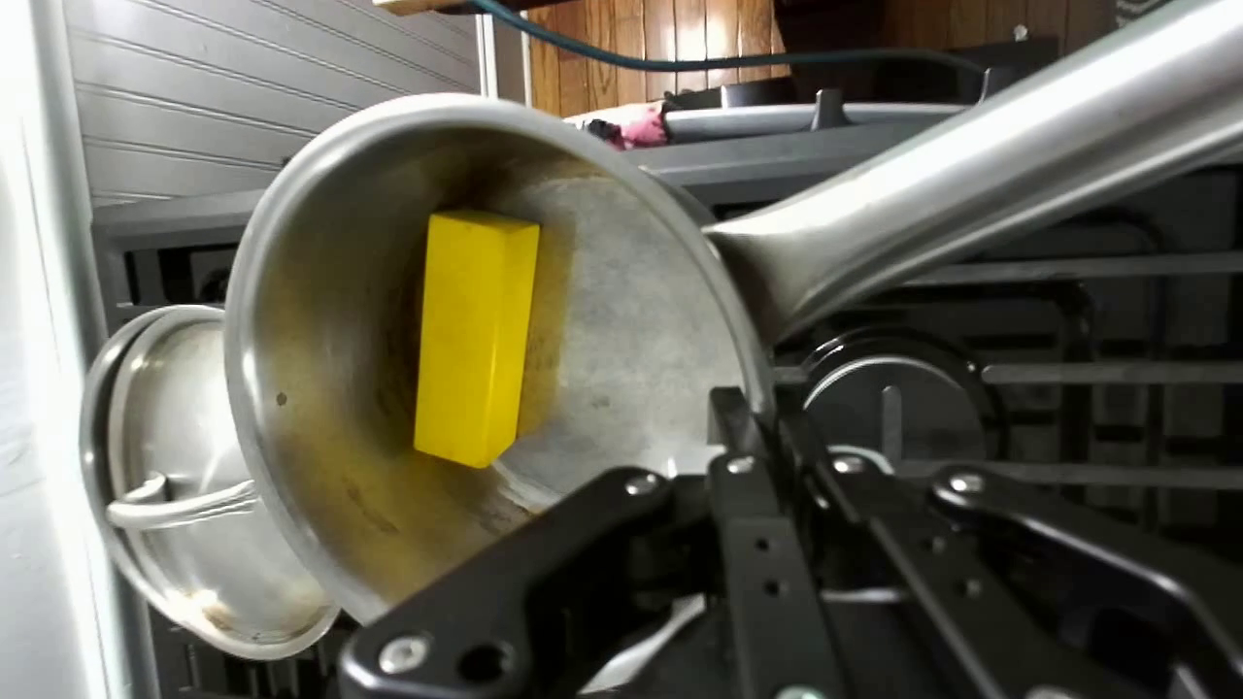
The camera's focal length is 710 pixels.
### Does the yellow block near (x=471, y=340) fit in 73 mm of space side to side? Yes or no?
yes

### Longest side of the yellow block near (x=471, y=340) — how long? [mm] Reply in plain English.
Measured along its longest side, the yellow block near (x=471, y=340) is about 81 mm.

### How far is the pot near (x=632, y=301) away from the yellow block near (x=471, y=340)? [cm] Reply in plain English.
From the pot near (x=632, y=301) to the yellow block near (x=471, y=340) it is 5.1 cm.

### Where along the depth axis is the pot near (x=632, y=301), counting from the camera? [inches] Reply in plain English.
The pot near (x=632, y=301) has a depth from the camera of 8.5 in.

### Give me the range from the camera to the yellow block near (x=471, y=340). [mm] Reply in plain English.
The yellow block near (x=471, y=340) appears at a camera distance of 218 mm.

